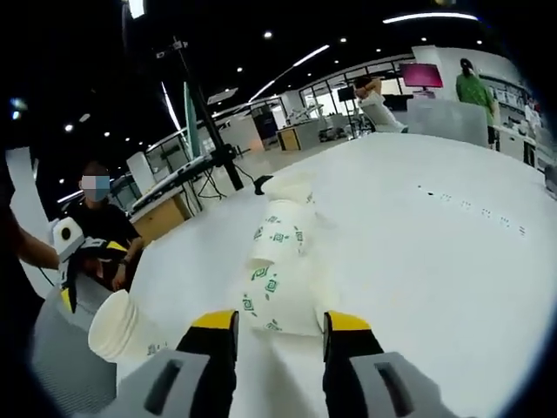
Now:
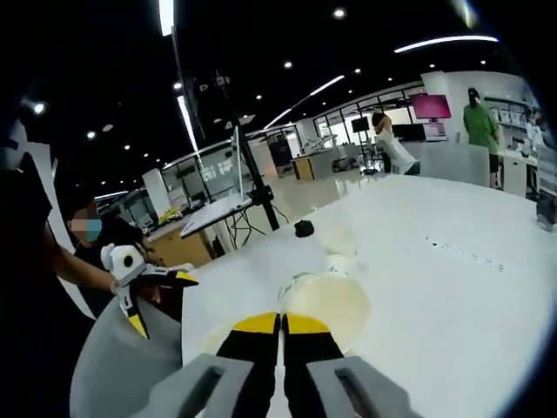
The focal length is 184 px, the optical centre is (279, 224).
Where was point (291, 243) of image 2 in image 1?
[250, 202]
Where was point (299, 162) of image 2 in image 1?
[285, 133]
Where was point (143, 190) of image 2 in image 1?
[128, 176]
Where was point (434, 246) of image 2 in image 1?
[430, 196]
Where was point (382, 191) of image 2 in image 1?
[367, 146]
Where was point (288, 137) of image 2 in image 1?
[273, 109]
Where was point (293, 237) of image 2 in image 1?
[253, 195]
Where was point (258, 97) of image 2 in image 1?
[239, 69]
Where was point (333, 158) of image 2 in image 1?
[320, 128]
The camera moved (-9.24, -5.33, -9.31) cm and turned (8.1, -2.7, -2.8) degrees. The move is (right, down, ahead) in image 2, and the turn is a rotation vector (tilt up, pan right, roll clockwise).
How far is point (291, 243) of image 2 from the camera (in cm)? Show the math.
In image 1: (250, 202)
Lens distortion: small
Corrected for the turn = (250, 202) rotated by (-8.1, 2.7, 2.8) degrees = (259, 227)
Shift in x = 259 - 291 = -32 px
Pixels from centre = 259 - 279 = -20 px
Depth = (focal length * move right - pixels from centre * move ahead) / shift = (184 * (-9.24) - (-20) * (-9.31)) / (-32) = (-1700.16 - 186.2) / (-32) = -1886.36 / (-32) = 58.9 cm
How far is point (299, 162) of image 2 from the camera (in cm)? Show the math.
In image 1: (285, 133)
Lens distortion: too large to triangulate
Estimated depth: about 512.7 cm
